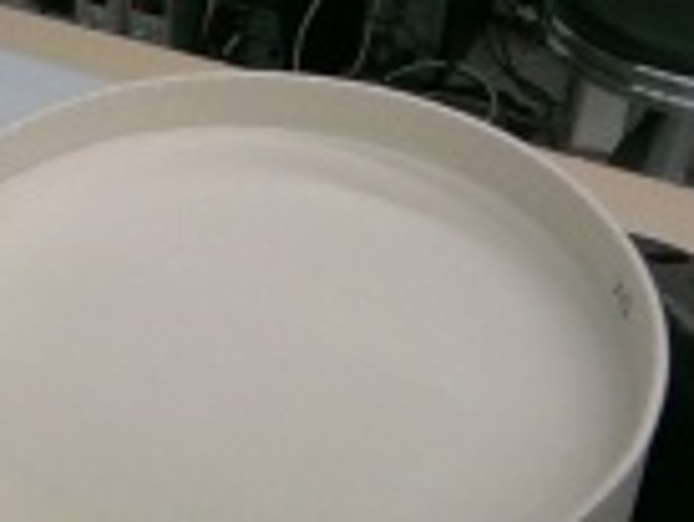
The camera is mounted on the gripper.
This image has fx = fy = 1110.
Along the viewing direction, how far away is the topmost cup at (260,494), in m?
0.071
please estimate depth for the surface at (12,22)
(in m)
0.582
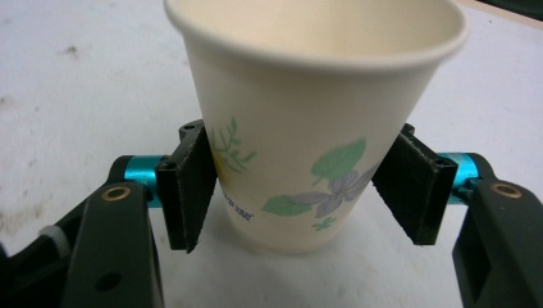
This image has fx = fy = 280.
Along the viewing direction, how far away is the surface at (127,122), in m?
0.147
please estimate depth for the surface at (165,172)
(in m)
0.068
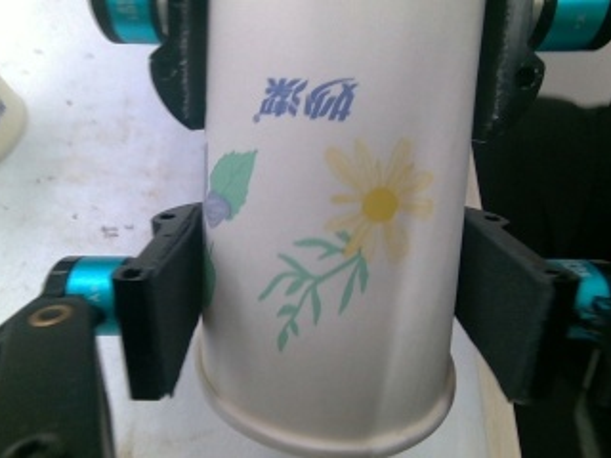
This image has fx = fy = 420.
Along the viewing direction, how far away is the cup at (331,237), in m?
0.070
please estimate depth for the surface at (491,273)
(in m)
0.080
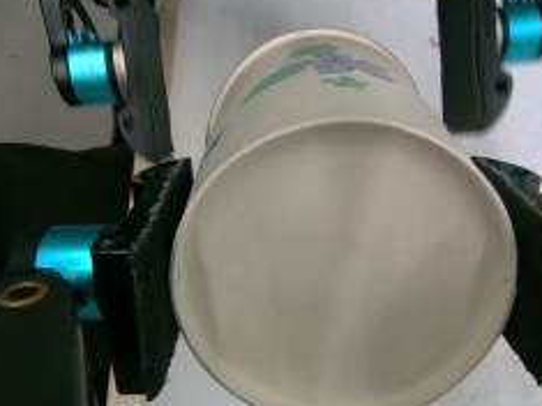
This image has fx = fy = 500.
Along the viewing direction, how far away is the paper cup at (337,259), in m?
0.081
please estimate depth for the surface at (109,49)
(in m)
0.126
